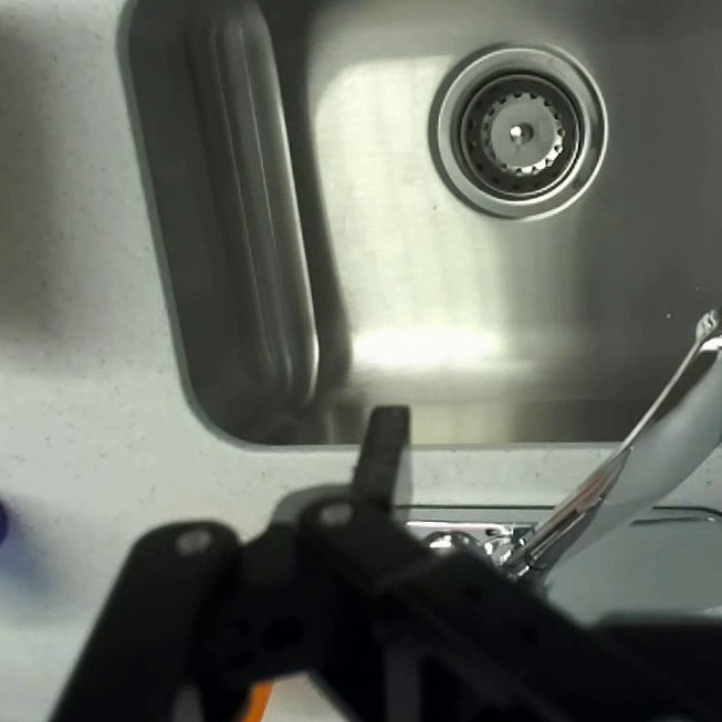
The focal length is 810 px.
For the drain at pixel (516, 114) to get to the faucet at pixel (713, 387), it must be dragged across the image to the right.
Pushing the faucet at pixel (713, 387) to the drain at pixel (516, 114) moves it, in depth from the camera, farther
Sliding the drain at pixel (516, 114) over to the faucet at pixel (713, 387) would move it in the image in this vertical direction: down.
